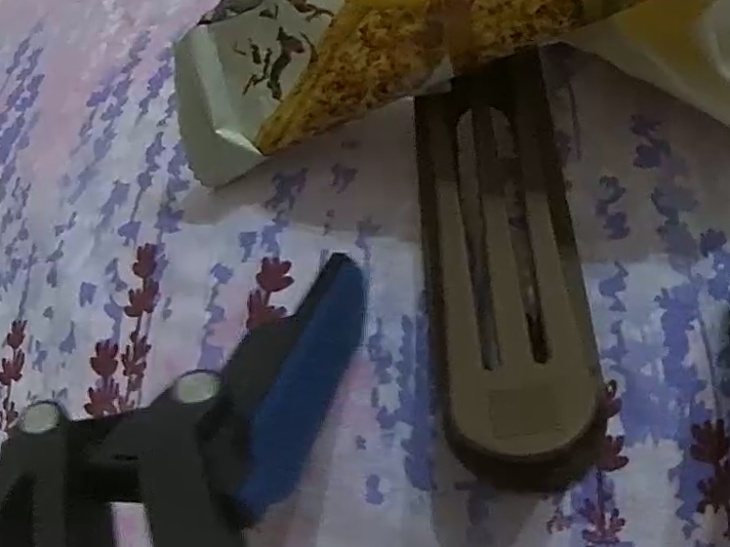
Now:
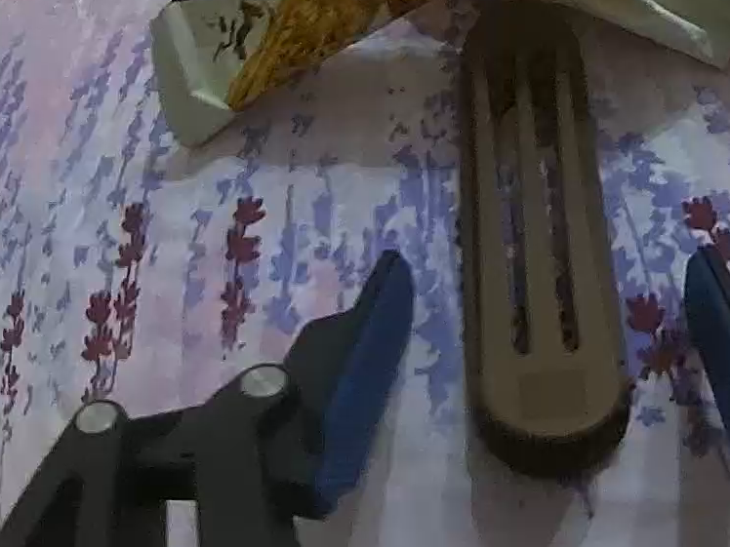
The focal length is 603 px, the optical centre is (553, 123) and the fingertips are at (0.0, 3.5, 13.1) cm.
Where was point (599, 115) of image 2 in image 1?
[680, 207]
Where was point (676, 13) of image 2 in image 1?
out of view
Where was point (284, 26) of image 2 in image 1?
[326, 69]
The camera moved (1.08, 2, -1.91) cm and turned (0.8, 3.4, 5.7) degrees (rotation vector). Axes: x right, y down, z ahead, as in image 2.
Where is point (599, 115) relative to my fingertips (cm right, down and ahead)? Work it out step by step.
Match in image 1: (680, 207)
Lens distortion: small
Corrected for the turn = (680, 207) rotated by (-0.8, -3.4, -5.7) degrees = (651, 203)
Parallax in y = 203 - 115 = 88 px
Pixels from centre = 203 - 123 = 80 px
Depth = (focal length * move down - pixels from centre * move ahead) / parallax = (603 * 2 - 80 * (-1.91)) / 88 = (1206 - (-152.8)) / 88 = 1358.8 / 88 = 15.4 cm
Right of the camera = (x - centre x) * depth / focal length = (599 - 553) * 15.4 / 603 = 1.2 cm
Down from the camera = (y - centre y) * depth / focal length = (115 - 123) * 15.4 / 603 = -0.2 cm
Offset = (right, down, depth) - fingertips = (1.2, -0.2, 15.4) - (0.0, 3.5, 13.1) = (1.2, -3.7, 2.3) cm
Between the fingers? no
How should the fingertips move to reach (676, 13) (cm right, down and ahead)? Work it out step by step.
Match in image 1: out of view, so can't triangulate
Depth by eye: about 15.2 cm
Right of the camera: about 3.2 cm
Down from the camera: about -2.9 cm
Offset = (right, down, depth) - fingertips = (3.2, -2.9, 15.2) - (0.0, 3.5, 13.1) = (3.2, -6.4, 2.1) cm
Between the fingers? no
